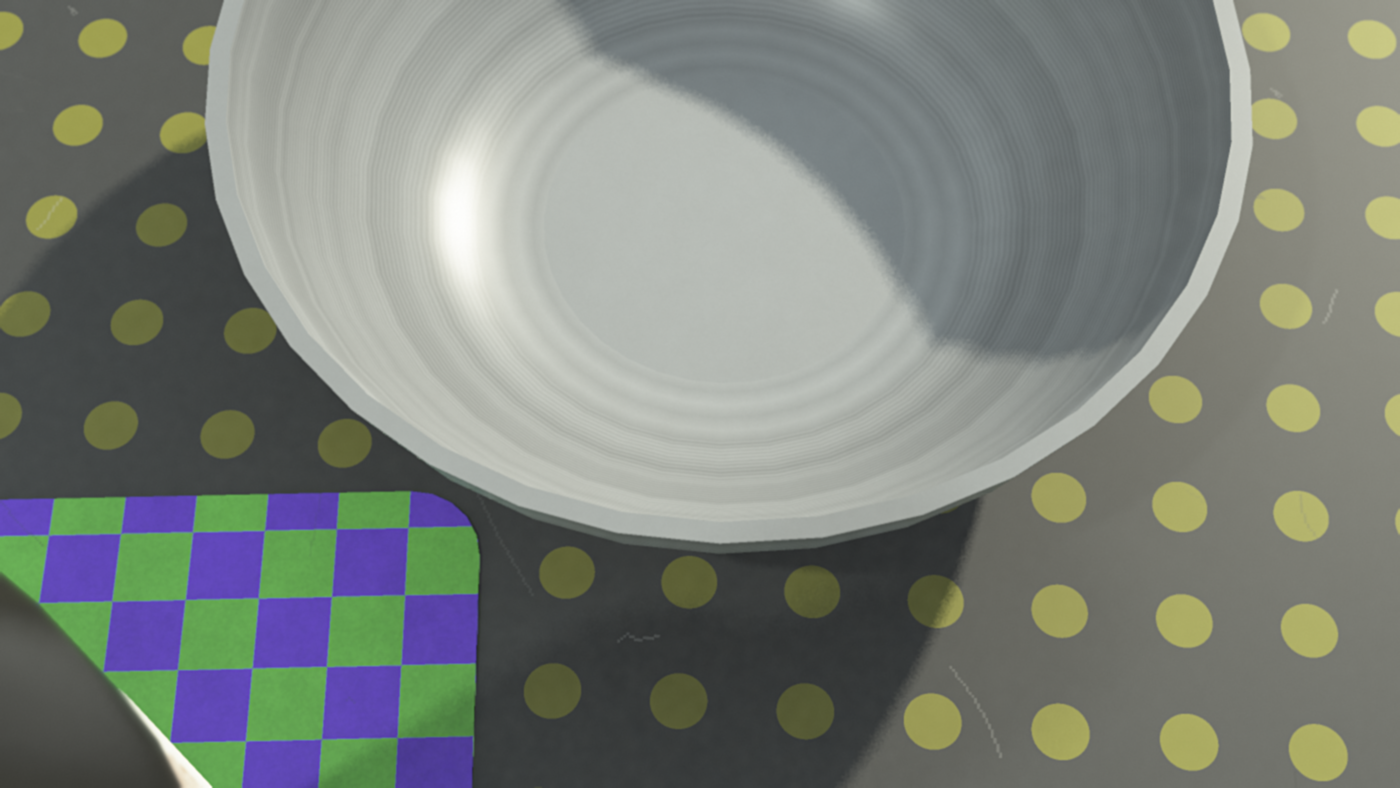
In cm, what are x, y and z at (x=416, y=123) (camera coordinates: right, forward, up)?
(-4.8, 30.7, 4.6)

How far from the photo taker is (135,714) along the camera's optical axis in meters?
0.149

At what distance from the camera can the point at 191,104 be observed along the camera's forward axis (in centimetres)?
32.6

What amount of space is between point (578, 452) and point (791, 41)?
93 millimetres

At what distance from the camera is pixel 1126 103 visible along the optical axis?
29.4 cm

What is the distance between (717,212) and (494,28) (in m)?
0.051

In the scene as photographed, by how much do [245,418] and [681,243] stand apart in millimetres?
78

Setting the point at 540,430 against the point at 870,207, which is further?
the point at 870,207

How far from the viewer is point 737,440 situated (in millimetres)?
291

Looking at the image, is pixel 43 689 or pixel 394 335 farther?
pixel 394 335

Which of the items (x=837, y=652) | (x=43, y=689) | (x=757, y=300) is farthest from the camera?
(x=757, y=300)

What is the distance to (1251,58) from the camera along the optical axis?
13.05 inches

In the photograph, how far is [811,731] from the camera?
275 mm

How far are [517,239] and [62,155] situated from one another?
84 mm

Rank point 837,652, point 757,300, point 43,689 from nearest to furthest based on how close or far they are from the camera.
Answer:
point 43,689 → point 837,652 → point 757,300

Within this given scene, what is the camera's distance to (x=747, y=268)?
30.7 cm

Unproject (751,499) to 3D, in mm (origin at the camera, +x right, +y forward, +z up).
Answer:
(8, 272, -16)

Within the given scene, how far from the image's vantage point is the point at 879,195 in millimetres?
313

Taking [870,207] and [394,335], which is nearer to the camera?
[394,335]

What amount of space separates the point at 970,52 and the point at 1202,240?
7.3cm

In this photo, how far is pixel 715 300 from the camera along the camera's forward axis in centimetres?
30.4

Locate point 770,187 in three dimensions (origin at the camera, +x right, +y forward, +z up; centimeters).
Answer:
(1.2, 31.4, 3.6)

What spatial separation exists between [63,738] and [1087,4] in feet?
0.737
